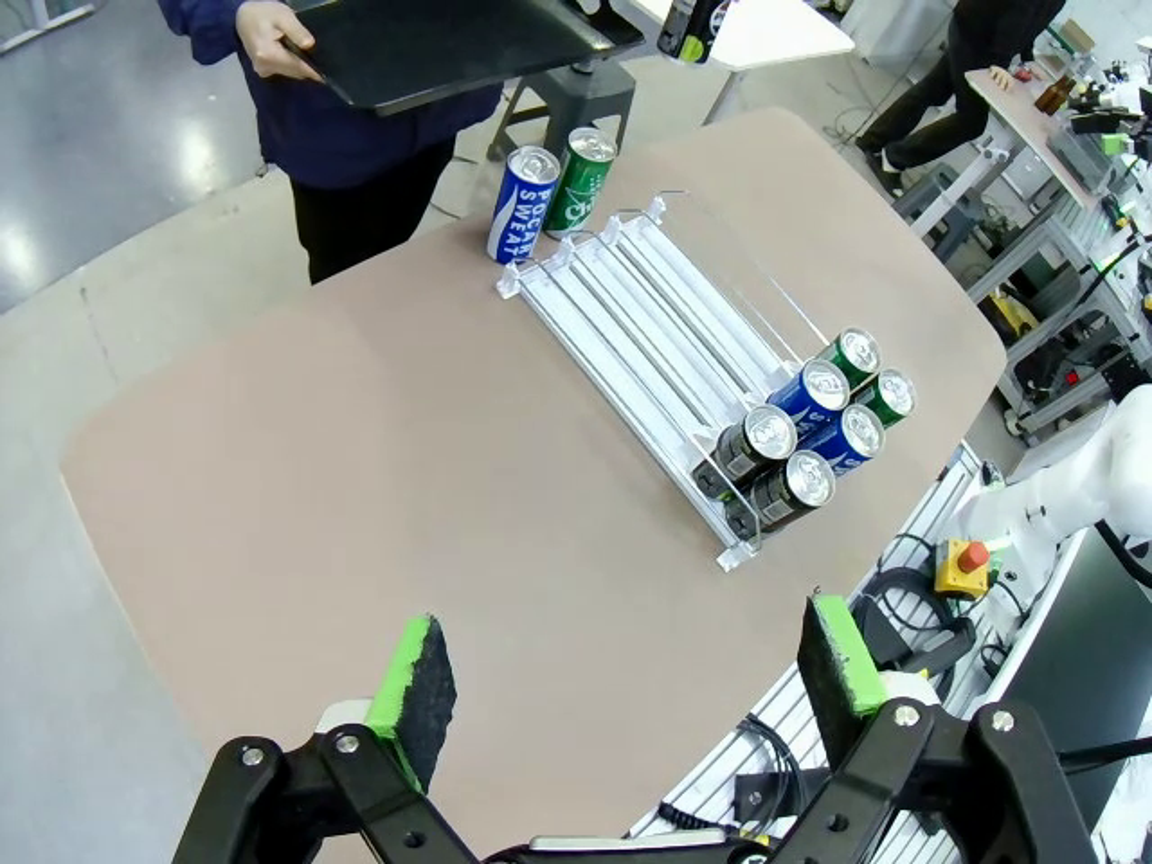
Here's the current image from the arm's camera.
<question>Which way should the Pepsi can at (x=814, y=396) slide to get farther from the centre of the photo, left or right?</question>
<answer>right</answer>
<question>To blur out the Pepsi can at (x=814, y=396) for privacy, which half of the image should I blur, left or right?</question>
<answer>right</answer>
